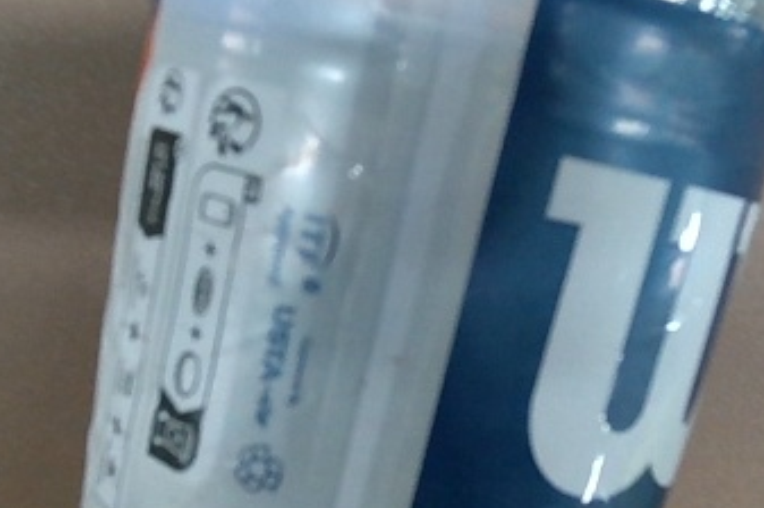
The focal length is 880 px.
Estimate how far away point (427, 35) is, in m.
0.075
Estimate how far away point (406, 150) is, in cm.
7.7
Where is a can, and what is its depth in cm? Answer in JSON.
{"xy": [459, 105], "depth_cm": 7.7}
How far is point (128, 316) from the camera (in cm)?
8.7
